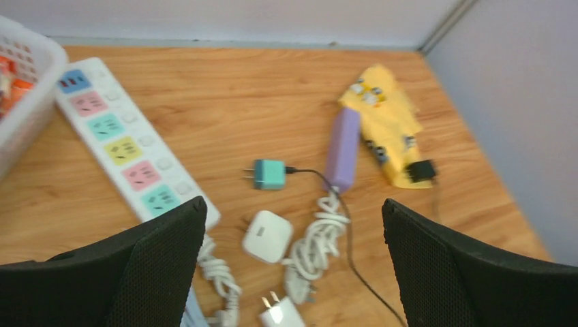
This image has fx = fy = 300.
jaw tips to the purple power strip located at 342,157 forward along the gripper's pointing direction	23.4 cm
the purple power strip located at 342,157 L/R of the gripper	right
